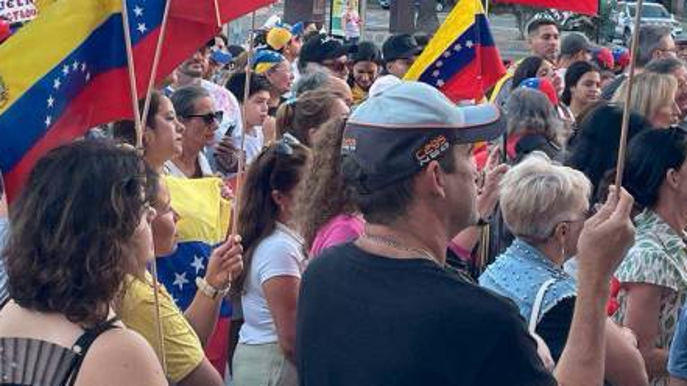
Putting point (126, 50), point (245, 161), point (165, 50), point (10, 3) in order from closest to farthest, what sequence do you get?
point (126, 50), point (165, 50), point (245, 161), point (10, 3)

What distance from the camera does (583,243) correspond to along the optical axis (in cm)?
354

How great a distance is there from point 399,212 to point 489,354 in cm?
44

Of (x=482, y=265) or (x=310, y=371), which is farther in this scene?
(x=482, y=265)

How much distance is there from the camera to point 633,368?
4272mm

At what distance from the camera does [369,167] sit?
12.0ft

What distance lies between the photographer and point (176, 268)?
5948mm

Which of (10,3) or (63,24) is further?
(10,3)

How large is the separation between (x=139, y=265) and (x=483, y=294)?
3.00 feet

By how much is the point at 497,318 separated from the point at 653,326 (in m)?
1.84

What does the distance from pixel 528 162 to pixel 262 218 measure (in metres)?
1.27

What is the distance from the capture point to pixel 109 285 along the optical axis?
145 inches

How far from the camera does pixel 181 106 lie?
25.4 feet

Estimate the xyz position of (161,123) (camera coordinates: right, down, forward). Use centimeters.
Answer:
(-73, -28, 640)

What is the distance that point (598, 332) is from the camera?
11.7 ft

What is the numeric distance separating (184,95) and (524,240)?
11.5 feet

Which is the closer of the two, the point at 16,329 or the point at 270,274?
the point at 16,329

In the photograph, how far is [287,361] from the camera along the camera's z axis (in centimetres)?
573

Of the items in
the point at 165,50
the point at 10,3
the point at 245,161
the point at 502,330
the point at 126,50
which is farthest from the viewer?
the point at 10,3

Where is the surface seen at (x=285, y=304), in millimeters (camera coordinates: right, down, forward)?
(-203, 392, 5627)

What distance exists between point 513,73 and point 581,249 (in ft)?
25.8

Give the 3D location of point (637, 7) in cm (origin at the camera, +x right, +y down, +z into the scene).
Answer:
(62, -39, 339)

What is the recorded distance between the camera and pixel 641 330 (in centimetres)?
502
